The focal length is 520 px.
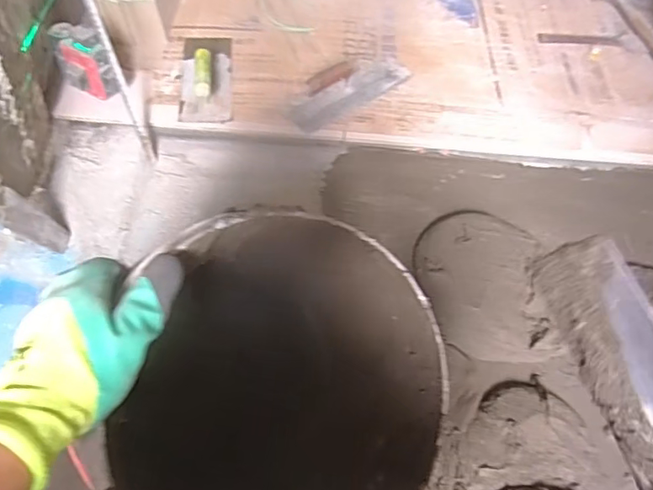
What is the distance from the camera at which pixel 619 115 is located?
1102 millimetres

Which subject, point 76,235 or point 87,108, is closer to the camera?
point 76,235

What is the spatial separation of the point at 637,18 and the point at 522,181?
0.596 metres

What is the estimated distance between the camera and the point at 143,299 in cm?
33.9

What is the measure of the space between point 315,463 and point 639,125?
95.9 cm

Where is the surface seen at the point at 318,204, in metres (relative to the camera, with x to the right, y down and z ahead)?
(-0.016, -0.076, 0.985)

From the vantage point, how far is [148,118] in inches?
39.67

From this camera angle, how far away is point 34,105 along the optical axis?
90.3 centimetres

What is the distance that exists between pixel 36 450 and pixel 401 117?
0.935 m

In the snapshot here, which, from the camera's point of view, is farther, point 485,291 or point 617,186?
point 617,186

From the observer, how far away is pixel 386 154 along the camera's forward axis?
1043mm

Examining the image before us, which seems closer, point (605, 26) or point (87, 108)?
point (87, 108)

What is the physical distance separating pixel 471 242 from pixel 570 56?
58.8cm

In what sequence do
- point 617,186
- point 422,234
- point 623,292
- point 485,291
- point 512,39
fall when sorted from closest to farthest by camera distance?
point 623,292 < point 485,291 < point 422,234 < point 617,186 < point 512,39

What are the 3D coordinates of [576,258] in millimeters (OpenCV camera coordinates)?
(157, 9, 335)

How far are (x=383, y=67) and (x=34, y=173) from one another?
72.4 cm

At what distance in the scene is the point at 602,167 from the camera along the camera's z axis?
3.584 feet

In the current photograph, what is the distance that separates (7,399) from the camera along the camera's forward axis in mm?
293

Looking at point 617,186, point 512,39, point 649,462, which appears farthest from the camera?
point 512,39

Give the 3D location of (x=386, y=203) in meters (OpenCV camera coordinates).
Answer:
(0.112, -0.077, 0.990)

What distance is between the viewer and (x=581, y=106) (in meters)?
1.108

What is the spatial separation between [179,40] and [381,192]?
1.806 feet

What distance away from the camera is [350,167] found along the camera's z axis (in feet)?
3.350
